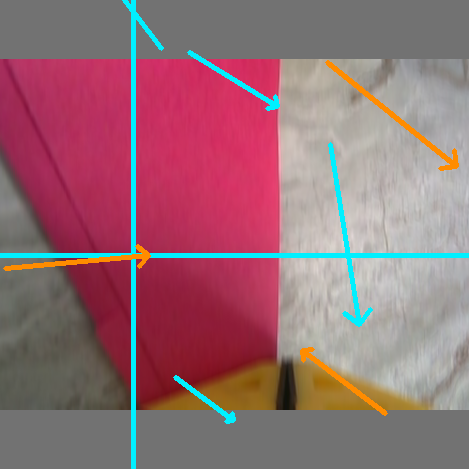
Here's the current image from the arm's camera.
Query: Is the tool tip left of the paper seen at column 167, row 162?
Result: No.
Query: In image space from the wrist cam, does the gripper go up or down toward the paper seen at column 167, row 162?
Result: Shift up, then it points at the paper seen at column 167, row 162.
